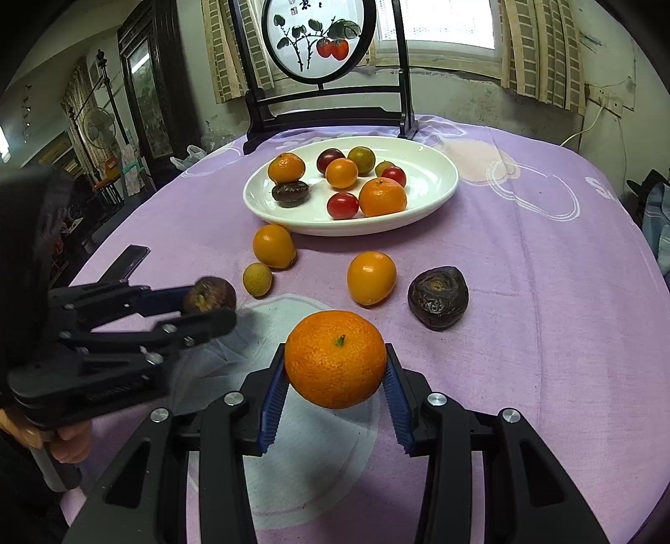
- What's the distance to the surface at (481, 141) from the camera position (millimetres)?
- 361 millimetres or so.
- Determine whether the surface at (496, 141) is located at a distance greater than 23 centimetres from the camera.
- yes
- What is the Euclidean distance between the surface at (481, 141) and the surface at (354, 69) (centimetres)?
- That's roughly 80.6 centimetres.
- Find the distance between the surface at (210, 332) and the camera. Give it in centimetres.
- About 13.4 centimetres from the camera.
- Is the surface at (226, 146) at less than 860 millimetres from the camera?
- yes
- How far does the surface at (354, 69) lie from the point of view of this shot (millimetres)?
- Approximately 802 millimetres.
